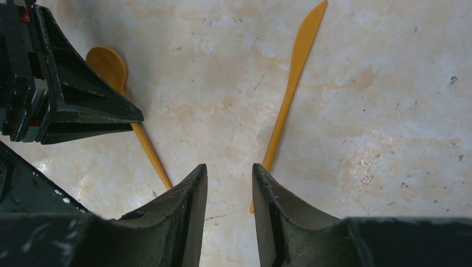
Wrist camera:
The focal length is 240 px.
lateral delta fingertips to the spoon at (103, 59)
Left: 13.3 cm.
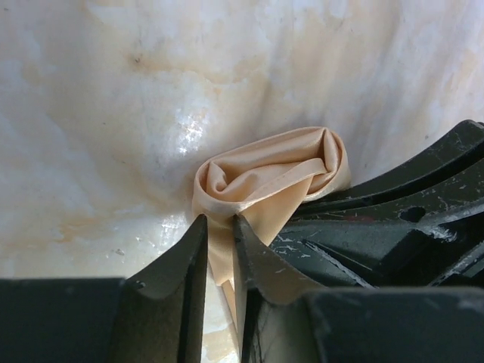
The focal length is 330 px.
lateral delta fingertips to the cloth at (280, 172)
Right: 2.8 cm.
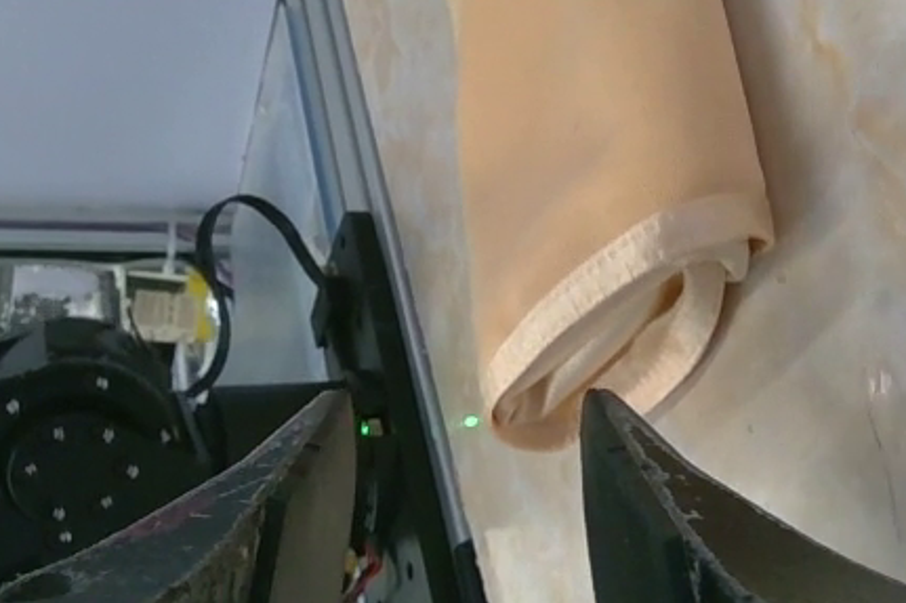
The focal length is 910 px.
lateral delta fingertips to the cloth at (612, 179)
Right: 2.5 cm.
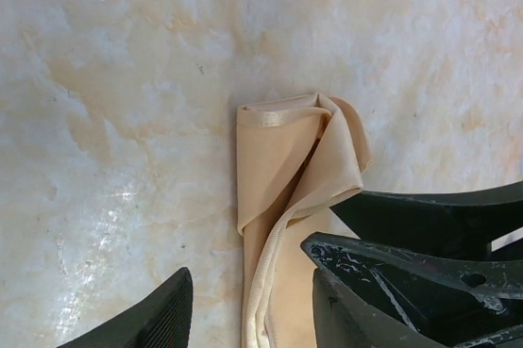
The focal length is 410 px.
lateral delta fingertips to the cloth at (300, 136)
Right: 2.8 cm.
